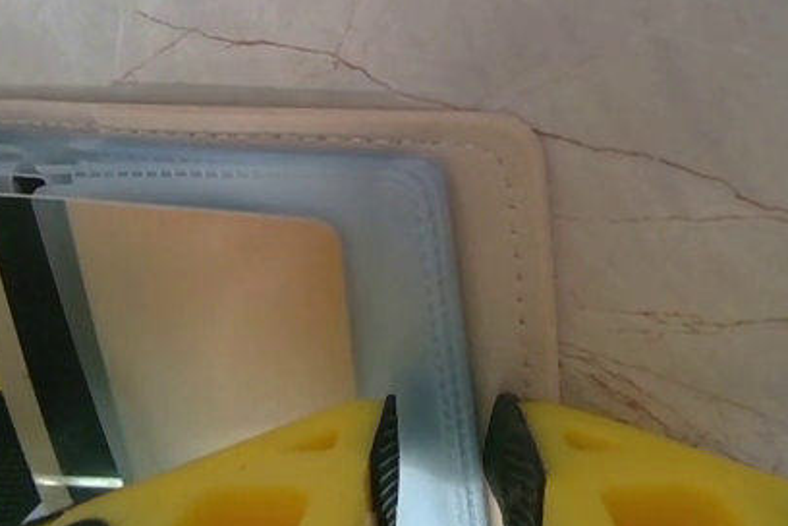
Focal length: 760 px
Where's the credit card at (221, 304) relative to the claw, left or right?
My answer: left.

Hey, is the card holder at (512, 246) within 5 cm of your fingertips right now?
yes

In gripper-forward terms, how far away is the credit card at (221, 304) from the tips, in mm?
Around 14 mm to go.

